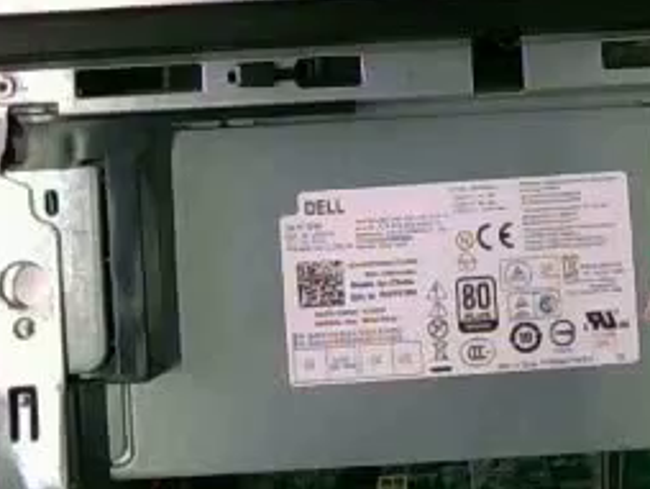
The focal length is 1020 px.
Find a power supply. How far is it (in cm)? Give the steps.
Position in the image: (415, 305)
Edge pixels: (392, 116), (413, 458)
Size in the image = √((413 - 392)² + (458 - 116)²) = 343 px
Real size ≈ 7.5 cm
Distance from the camera = focal length · real size / size in the image = 1020 · 7.5 / 343 = 22.3 cm
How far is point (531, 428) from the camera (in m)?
0.223
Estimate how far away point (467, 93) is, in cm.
21.5
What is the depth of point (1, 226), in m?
0.209
